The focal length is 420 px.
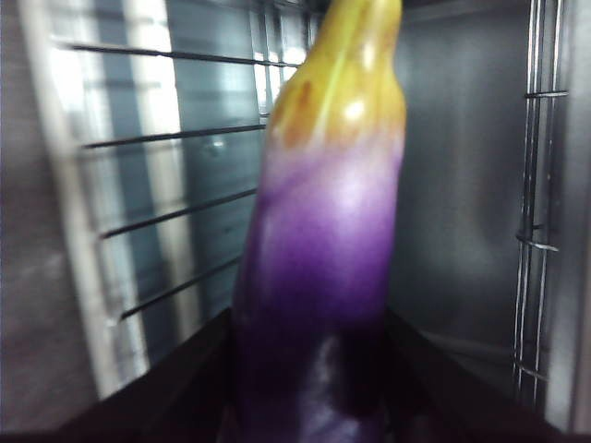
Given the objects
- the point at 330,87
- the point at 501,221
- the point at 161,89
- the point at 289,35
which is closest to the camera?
the point at 330,87

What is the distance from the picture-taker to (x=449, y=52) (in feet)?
0.954

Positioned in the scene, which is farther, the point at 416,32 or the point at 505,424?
the point at 416,32

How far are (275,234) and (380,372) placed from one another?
0.147ft

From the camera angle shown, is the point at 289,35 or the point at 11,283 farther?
the point at 289,35

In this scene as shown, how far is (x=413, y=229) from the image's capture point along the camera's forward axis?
333 mm

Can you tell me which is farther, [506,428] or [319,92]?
[319,92]

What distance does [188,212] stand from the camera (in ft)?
0.736

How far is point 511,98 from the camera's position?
278 millimetres

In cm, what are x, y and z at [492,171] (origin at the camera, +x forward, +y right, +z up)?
(29.2, 13.3, 3.4)

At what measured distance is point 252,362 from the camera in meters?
0.094

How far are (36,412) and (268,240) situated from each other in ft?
0.477

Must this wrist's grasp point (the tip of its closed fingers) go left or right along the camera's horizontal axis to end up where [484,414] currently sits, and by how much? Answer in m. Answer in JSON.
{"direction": "right", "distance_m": 0.029}

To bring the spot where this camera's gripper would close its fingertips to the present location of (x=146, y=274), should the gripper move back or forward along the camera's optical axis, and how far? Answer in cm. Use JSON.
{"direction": "forward", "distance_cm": 8.3}

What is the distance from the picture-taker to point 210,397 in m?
0.094

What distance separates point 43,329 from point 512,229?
11.12 inches

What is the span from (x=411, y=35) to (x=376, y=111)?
0.244 m

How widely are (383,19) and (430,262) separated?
266 mm

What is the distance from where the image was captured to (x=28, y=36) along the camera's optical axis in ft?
0.507

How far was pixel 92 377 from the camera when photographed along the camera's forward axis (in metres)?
0.190

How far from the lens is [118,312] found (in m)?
0.195

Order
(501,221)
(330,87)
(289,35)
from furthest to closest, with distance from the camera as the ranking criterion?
1. (501,221)
2. (289,35)
3. (330,87)

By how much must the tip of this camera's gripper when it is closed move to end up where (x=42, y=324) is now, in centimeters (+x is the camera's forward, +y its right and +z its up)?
(4.6, -10.6, -1.3)

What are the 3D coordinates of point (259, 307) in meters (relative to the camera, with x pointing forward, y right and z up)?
(0.093, -0.010, -0.020)

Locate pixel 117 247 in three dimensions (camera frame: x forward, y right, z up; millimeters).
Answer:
(191, -85, -13)

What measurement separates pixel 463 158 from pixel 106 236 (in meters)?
0.239

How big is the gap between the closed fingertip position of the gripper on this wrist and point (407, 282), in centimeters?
24.0
